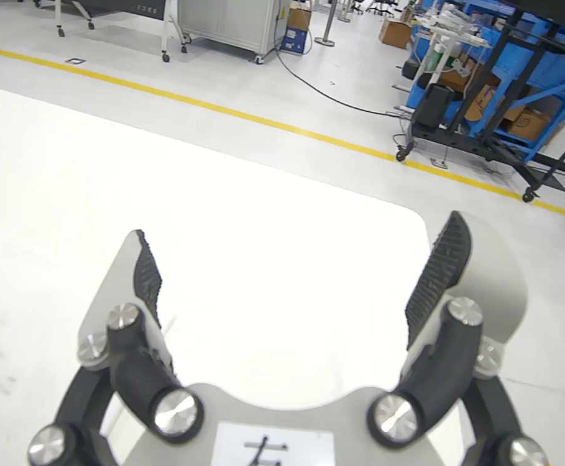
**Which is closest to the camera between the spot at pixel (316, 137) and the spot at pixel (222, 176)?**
the spot at pixel (222, 176)

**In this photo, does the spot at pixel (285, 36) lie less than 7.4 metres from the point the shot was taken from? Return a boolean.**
true

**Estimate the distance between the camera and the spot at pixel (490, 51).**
2.25 metres

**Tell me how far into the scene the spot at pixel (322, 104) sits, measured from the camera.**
2.42 metres

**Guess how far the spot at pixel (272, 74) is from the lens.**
2.72 metres

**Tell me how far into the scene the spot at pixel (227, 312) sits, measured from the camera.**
0.31 metres

